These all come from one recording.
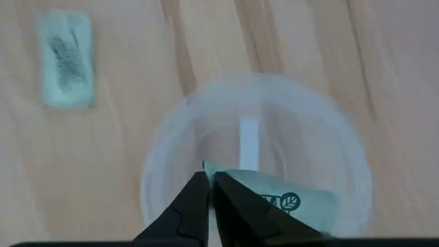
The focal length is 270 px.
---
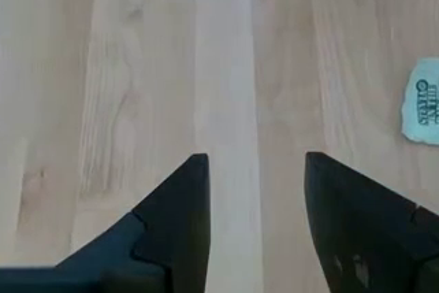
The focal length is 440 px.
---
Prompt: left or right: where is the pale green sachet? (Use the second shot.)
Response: Right

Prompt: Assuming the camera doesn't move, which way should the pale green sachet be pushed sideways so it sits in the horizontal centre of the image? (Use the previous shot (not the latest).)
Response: Right

